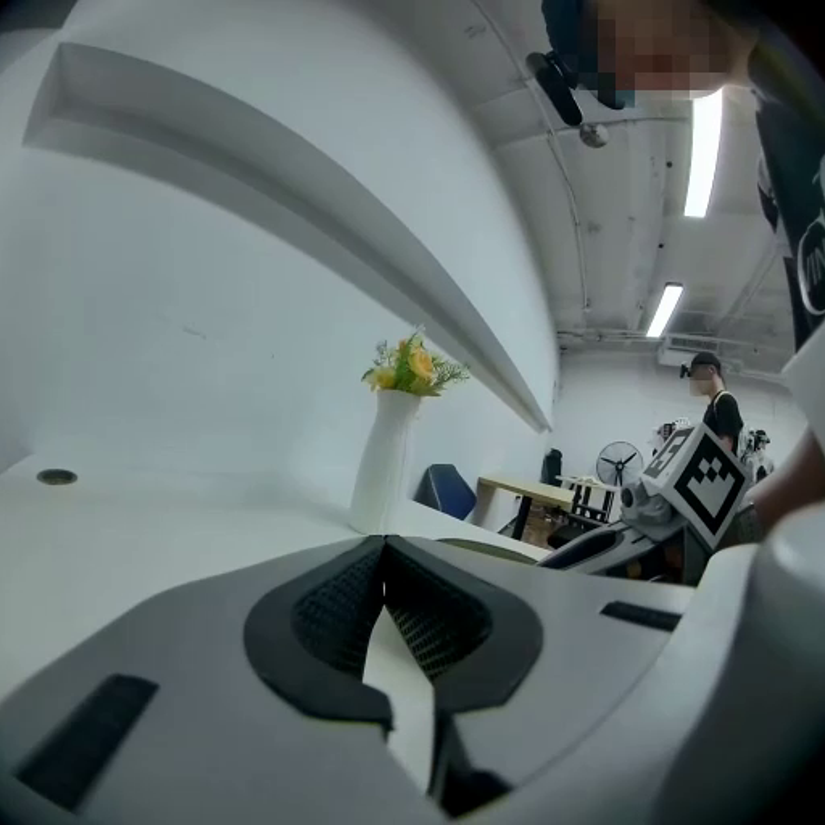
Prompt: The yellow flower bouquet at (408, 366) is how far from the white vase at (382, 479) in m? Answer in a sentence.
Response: My estimate is 0.178 meters.

